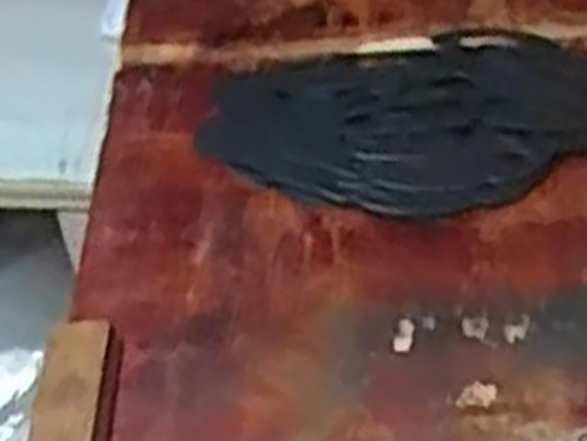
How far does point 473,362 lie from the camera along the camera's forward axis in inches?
26.56

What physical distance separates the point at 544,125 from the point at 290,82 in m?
0.173

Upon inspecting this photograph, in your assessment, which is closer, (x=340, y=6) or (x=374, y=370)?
(x=374, y=370)

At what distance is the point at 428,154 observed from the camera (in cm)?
77.0

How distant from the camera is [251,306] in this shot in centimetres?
73.6

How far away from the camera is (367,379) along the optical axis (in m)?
0.678

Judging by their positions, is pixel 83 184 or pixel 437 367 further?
pixel 83 184

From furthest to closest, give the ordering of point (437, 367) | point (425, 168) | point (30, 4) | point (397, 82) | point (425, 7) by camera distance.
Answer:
1. point (30, 4)
2. point (425, 7)
3. point (397, 82)
4. point (425, 168)
5. point (437, 367)

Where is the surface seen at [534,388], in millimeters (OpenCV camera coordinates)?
(121, 85, 651)

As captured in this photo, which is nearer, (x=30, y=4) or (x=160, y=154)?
(x=160, y=154)

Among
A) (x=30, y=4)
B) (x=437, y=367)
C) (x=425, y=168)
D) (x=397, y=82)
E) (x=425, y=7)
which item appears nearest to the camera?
(x=437, y=367)

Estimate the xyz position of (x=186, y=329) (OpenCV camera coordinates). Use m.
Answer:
(-0.059, 0.060, 0.722)

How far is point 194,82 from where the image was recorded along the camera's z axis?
879 millimetres

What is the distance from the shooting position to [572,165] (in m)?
0.755

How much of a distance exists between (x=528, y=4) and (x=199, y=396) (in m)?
0.373

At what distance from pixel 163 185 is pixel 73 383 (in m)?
0.176

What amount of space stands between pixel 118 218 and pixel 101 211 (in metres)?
0.022

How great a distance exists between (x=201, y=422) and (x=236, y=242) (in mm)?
136

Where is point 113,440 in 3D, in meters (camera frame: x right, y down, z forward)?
(-0.094, 0.114, 0.683)

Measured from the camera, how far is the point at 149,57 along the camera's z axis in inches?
35.86

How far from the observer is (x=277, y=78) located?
859 millimetres

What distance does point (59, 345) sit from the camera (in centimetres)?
70.0

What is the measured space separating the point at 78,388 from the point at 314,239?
0.540ft
